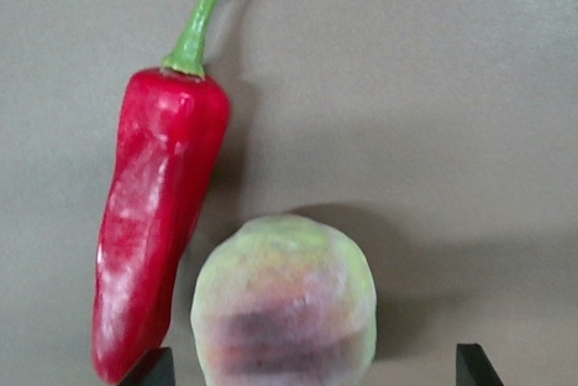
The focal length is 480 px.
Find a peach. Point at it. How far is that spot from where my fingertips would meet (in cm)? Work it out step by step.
Where the fingertips would meet: at (316, 354), depth ≈ 16.4 cm
Peach: at (283, 311), depth ≈ 15.8 cm
Forward = object depth - fingertip depth = 15.8 - 16.4 = -0.6 cm
Right of the fingertips ≈ -1.0 cm
Down from the fingertips ≈ -1.6 cm
Straight-line distance = sqrt(forward^2 + right^2 + down^2) = sqrt((-0.6)^2 + (-1.0)^2 + (-1.6)^2) = 2.0 cm
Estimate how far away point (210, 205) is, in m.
0.219
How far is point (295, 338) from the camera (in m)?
0.158
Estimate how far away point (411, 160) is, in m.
0.199
